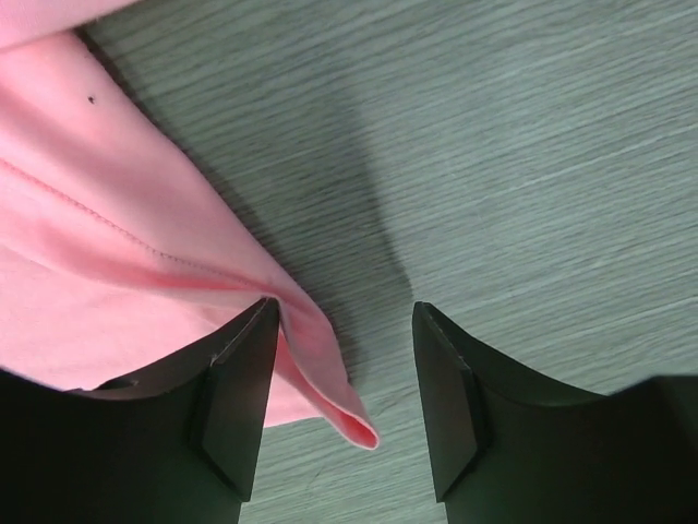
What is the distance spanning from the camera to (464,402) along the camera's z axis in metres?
0.083

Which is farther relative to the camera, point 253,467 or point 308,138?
point 308,138

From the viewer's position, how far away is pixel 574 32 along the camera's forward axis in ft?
0.429

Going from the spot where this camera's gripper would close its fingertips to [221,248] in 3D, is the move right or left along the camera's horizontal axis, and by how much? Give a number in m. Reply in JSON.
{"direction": "left", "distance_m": 0.041}

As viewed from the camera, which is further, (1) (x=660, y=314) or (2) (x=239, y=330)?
(1) (x=660, y=314)

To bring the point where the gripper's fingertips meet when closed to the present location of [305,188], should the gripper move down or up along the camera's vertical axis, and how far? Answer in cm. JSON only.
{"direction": "up", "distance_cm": 4.3}

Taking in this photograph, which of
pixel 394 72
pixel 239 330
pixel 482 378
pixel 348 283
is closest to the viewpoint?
pixel 482 378

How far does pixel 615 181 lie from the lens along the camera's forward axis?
14.9 centimetres

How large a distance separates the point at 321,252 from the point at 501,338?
80 mm

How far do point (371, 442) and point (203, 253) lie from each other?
104mm

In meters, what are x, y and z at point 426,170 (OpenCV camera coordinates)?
(0.026, -0.031, 0.144)

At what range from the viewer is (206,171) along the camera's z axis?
140 mm

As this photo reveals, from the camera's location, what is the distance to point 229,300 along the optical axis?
14.9cm

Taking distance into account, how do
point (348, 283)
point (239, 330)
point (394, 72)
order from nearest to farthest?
point (239, 330)
point (394, 72)
point (348, 283)

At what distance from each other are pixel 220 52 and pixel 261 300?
7.7 cm

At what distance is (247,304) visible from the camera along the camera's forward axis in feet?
0.492

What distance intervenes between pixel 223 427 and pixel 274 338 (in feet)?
0.182

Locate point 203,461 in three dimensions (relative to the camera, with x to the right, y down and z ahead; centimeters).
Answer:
(-2.7, 3.6, 7.7)

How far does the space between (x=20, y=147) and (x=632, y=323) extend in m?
0.225

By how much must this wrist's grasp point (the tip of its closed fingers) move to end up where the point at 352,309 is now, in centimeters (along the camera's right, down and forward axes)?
(0.4, 0.0, 1.2)

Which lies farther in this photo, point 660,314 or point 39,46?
point 660,314

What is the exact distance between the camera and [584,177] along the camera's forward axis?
0.148m

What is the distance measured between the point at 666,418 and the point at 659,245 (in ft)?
0.506

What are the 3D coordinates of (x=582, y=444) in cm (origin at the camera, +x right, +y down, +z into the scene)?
(2.6, 2.1, 4.7)

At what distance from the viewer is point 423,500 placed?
0.659 ft

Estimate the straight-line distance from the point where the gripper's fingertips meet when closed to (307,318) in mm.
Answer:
15

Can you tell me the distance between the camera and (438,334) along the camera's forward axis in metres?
0.110
